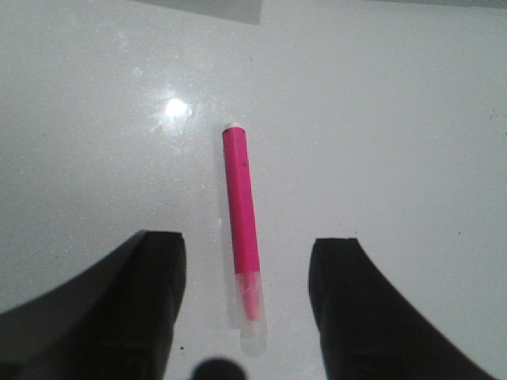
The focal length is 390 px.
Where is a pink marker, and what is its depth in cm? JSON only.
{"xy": [247, 267], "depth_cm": 22.9}
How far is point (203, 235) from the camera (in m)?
0.245
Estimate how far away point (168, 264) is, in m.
0.100
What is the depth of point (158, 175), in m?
0.253
